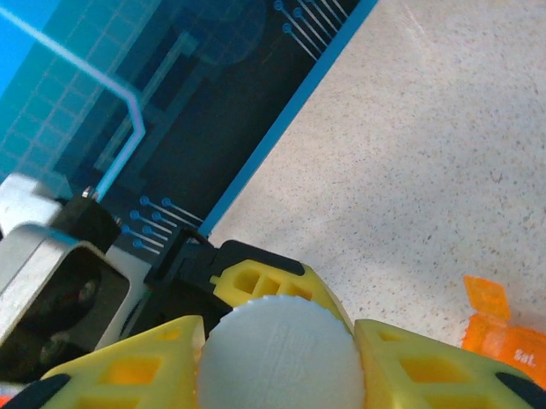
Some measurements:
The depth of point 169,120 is 66.4 cm.
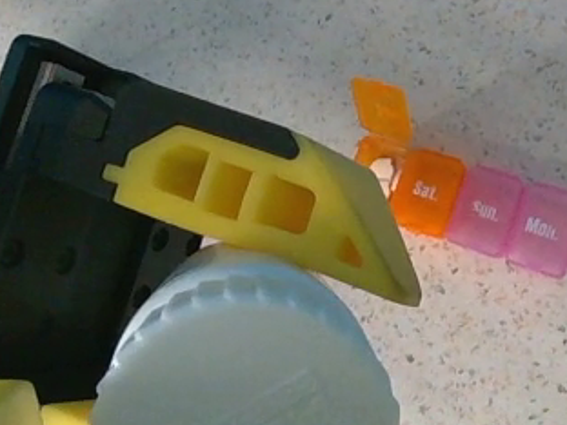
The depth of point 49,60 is 16.5 cm.
